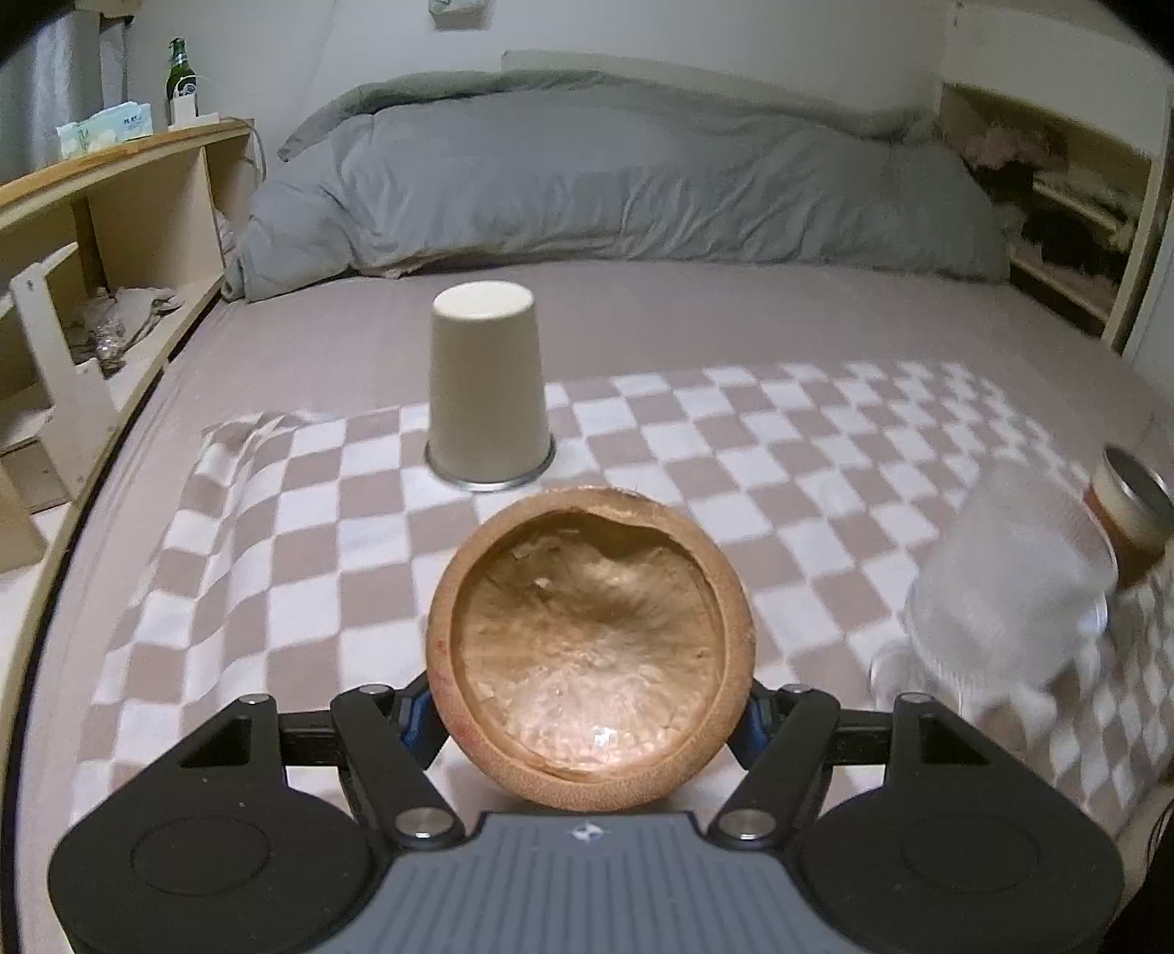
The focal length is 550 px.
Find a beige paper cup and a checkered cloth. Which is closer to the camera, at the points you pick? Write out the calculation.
Beige paper cup: at (489, 390), depth ≈ 28.9 cm
Checkered cloth: at (734, 456), depth ≈ 35.6 cm
Compare the depths: 28.9 < 35.6
Closer to the camera: beige paper cup
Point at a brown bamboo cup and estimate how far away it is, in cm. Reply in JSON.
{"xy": [591, 650], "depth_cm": 11.8}
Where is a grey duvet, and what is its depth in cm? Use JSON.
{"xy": [624, 177], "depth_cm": 81.9}
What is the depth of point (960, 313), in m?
0.898
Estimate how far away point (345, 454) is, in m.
0.332
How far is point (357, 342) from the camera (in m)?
0.593
